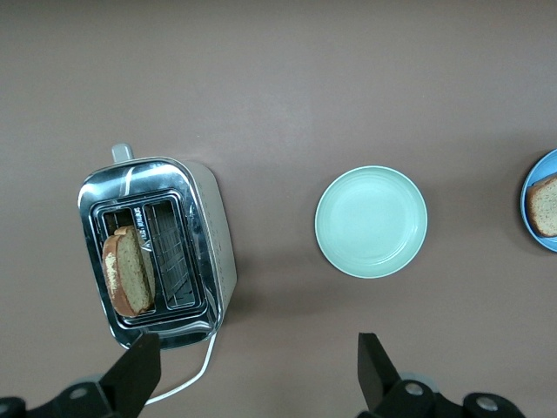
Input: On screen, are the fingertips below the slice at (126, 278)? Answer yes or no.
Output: Yes
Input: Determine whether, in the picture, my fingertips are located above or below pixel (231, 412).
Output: Above
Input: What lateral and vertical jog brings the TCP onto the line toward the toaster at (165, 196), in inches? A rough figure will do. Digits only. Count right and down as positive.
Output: (-5, -2)
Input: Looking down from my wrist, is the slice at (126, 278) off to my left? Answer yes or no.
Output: Yes
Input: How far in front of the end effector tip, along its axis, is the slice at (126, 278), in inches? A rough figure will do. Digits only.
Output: 9
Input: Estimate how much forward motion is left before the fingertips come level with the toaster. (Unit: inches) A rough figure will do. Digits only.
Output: 10
